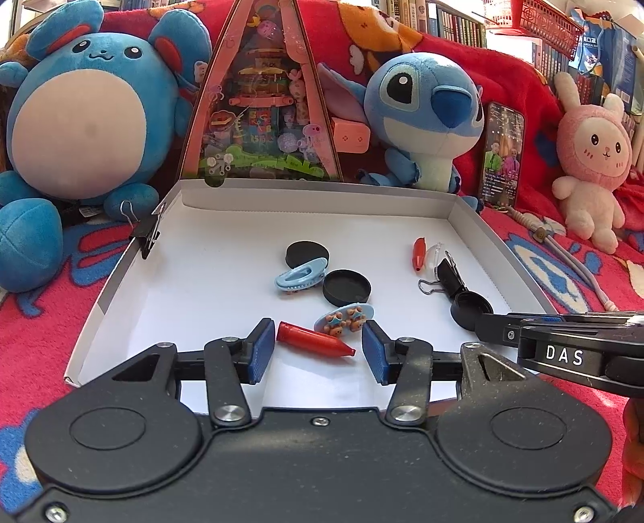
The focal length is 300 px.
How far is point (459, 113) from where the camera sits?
0.25m

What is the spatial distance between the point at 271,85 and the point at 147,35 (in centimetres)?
15.9

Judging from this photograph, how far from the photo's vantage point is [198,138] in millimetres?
258

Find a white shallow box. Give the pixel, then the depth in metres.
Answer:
(121, 278), 0.156 metres

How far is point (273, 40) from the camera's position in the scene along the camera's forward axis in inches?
8.43

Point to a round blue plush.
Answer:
(77, 121)

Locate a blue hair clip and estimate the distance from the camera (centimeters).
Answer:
[300, 276], 20.2 centimeters

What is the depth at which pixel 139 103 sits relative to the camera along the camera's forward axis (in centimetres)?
20.4

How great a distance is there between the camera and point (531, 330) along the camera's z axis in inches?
4.60

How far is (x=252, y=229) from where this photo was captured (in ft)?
0.85

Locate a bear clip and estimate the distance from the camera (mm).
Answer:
(344,318), 173 mm

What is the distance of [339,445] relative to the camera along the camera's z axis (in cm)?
5.0

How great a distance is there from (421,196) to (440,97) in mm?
106

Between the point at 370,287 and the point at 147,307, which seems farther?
the point at 370,287

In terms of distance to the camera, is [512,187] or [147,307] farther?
[512,187]

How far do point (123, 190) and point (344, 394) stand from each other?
0.861ft

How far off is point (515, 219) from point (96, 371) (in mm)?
479

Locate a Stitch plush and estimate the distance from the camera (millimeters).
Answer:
(427, 121), 258 millimeters

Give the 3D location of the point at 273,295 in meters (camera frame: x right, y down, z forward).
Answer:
(-0.031, 0.028, 0.198)

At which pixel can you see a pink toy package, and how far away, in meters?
(262, 105), 0.257 meters

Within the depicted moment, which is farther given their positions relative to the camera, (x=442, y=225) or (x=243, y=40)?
(x=442, y=225)

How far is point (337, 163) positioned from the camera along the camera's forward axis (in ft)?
0.92

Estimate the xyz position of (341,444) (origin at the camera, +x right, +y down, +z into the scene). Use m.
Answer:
(0.004, 0.038, 0.051)
